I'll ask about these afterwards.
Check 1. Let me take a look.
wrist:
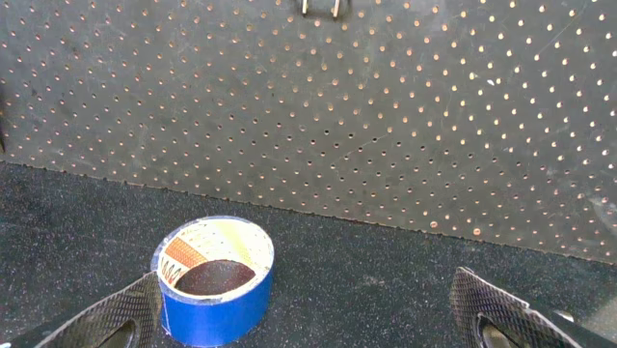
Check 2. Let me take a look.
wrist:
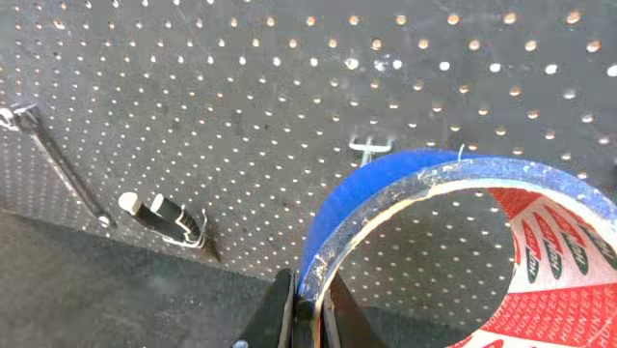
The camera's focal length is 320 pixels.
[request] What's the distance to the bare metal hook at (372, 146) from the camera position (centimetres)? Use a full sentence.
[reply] Seen from the camera, the bare metal hook at (372, 146) lies at a depth of 23 centimeters.
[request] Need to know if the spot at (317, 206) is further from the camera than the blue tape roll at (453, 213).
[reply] Yes
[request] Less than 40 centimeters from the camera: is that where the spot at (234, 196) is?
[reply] Yes
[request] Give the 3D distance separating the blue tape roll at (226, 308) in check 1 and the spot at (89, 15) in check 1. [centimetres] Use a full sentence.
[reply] As the crow flies, the blue tape roll at (226, 308) in check 1 to the spot at (89, 15) in check 1 is 31 centimeters.
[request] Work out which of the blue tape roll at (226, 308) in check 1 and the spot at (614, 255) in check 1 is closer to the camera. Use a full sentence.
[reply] Of the blue tape roll at (226, 308) in check 1 and the spot at (614, 255) in check 1, the one in front from the camera's view is the blue tape roll at (226, 308) in check 1.
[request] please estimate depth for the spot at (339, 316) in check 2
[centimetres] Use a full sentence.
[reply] The spot at (339, 316) in check 2 sits 7 centimeters from the camera.
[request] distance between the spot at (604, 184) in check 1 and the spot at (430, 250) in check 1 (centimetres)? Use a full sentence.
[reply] The segment joining the spot at (604, 184) in check 1 and the spot at (430, 250) in check 1 has a length of 19 centimeters.
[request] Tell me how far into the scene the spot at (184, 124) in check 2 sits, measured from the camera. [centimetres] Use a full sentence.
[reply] From the look of it, the spot at (184, 124) in check 2 is 27 centimeters from the camera.
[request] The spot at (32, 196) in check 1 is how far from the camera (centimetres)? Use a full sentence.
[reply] The distance between the lens and the spot at (32, 196) in check 1 is 35 centimeters.
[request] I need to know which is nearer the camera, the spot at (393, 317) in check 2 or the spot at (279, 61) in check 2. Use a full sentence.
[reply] Depth-wise, of the spot at (393, 317) in check 2 and the spot at (279, 61) in check 2, the nearer is the spot at (279, 61) in check 2.
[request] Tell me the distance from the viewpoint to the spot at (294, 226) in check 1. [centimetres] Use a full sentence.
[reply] From the look of it, the spot at (294, 226) in check 1 is 36 centimeters from the camera.
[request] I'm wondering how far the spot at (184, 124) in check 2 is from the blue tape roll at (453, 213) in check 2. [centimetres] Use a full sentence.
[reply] A string stretched from the blue tape roll at (453, 213) in check 2 to the spot at (184, 124) in check 2 would measure 23 centimeters.
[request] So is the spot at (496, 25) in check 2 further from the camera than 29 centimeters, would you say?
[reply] No
